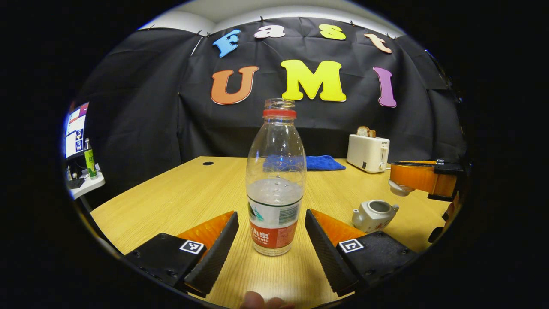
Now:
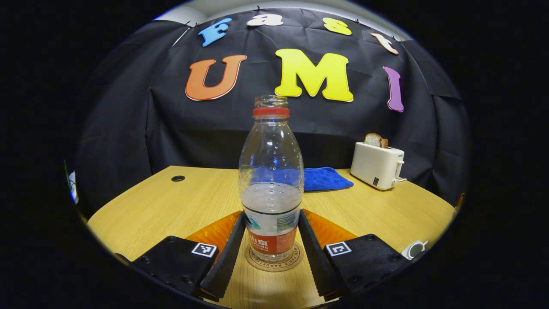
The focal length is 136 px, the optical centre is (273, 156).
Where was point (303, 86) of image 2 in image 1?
[303, 91]
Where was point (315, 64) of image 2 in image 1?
[313, 72]
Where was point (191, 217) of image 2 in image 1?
[221, 182]
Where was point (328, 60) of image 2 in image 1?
[323, 67]
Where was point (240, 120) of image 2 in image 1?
[256, 119]
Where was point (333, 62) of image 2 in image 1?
[327, 69]
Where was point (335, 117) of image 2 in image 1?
[330, 115]
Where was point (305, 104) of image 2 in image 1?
[306, 105]
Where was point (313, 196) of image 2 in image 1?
[311, 176]
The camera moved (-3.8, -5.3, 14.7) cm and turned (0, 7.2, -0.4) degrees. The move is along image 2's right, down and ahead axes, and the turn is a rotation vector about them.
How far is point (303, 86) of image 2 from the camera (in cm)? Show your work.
Match in image 1: (303, 91)
Lens distortion: too large to triangulate
Depth by eye ≈ 45.7 cm
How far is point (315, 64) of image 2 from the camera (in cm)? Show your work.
Match in image 1: (313, 72)
Lens distortion: too large to triangulate
Depth by eye ≈ 43.0 cm
